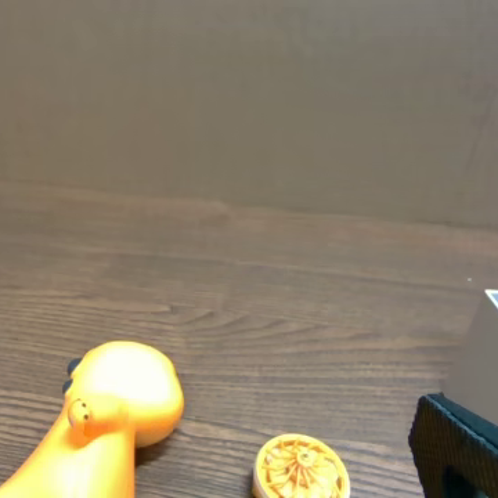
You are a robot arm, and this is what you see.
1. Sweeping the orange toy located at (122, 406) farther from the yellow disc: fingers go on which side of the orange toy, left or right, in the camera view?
Right.
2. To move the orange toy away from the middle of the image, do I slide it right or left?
Left.
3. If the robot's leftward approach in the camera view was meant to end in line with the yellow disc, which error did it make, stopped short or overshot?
Overshot.
